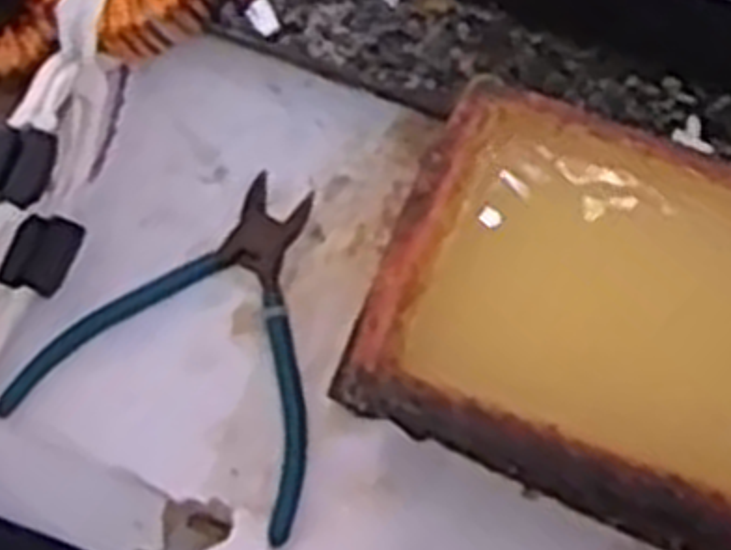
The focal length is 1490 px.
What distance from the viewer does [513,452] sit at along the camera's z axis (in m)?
0.553

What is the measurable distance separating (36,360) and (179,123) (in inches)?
4.75

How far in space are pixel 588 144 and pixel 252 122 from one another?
0.161 metres

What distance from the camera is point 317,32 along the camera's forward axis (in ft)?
2.185

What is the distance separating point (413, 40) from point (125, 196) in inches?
5.66

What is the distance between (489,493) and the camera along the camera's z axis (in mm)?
593

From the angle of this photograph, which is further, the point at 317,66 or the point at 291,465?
the point at 317,66

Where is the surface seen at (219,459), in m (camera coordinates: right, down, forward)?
(-0.058, 0.074, 0.602)

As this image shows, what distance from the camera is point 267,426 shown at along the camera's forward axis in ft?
1.986

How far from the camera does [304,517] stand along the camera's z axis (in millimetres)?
589

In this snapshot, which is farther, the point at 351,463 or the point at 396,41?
the point at 396,41

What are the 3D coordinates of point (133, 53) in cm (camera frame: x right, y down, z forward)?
(-9.8, -9.4, 63.7)

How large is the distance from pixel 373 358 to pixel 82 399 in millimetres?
142

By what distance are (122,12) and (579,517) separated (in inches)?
10.86

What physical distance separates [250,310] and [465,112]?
0.126 meters

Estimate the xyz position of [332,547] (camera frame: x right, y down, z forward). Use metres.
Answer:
(-0.012, 0.106, 0.583)

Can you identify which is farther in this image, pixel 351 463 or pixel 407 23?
pixel 407 23

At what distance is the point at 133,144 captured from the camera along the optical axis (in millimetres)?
653

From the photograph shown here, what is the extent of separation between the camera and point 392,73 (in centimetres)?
65.4

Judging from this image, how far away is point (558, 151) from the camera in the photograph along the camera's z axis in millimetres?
571

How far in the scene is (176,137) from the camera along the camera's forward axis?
655mm
